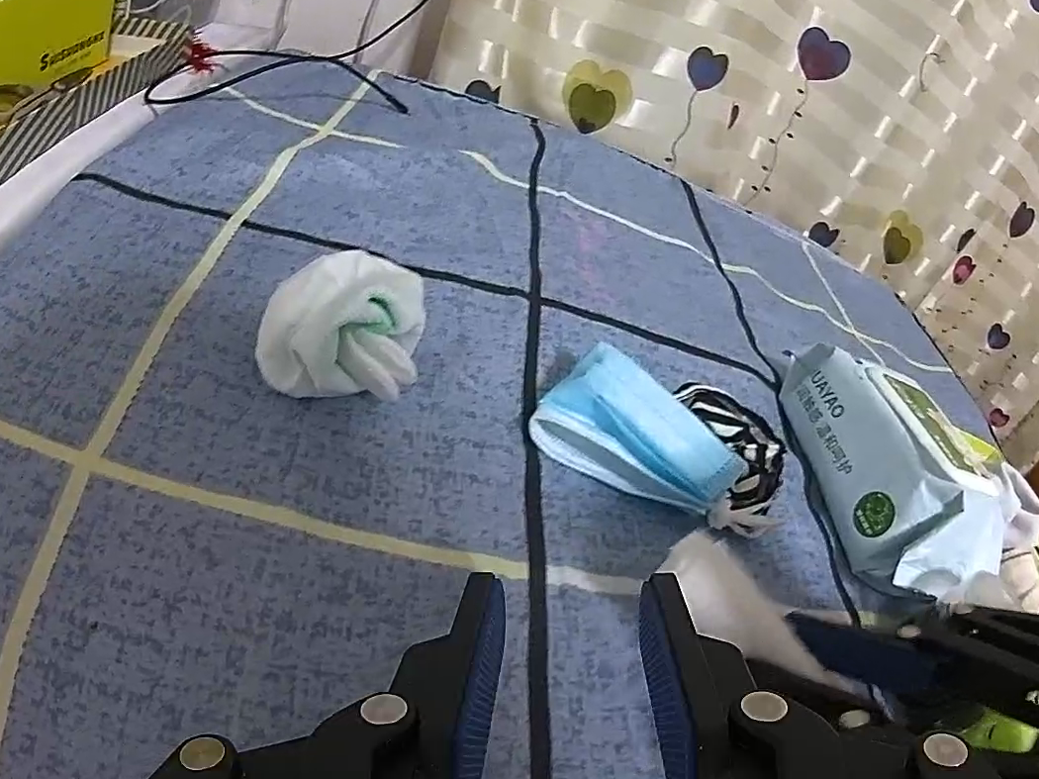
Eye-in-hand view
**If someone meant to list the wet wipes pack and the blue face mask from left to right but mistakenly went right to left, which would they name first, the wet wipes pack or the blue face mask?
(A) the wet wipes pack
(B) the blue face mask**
(A)

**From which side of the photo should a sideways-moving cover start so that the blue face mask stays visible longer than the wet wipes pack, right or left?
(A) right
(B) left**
(A)

